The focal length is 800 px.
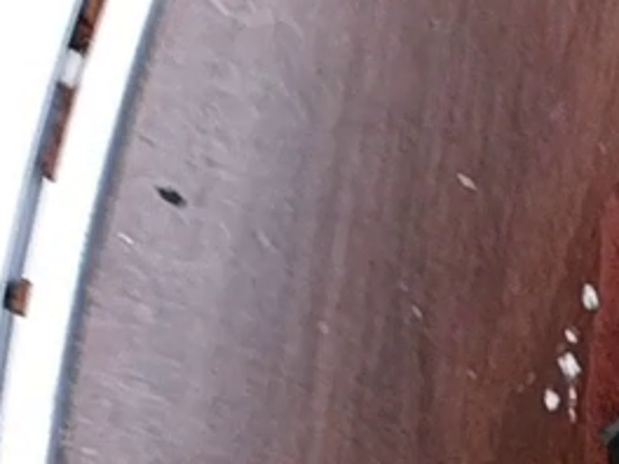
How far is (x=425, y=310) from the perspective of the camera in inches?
6.36

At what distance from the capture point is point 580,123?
0.536 feet

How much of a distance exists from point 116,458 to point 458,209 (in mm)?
90

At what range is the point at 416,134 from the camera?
0.166m

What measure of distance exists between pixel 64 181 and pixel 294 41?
0.058m

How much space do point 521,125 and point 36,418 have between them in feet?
0.402

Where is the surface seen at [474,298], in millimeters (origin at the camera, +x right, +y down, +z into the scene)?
(34, 14, 161)

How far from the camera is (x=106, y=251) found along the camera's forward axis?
0.552 ft

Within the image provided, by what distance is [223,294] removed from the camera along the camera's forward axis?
0.542 feet

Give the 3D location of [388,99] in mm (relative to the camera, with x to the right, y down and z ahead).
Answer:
(16, -28, 167)

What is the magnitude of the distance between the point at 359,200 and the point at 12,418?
3.54 inches

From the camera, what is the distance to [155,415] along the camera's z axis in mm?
164

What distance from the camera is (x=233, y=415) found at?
162mm

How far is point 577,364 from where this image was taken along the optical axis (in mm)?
158

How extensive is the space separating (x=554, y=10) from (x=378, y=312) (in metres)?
0.077

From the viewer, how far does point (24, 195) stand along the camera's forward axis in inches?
6.73

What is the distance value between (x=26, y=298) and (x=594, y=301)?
0.403ft

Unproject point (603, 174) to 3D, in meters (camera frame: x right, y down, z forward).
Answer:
(0.062, -0.013, 0.162)
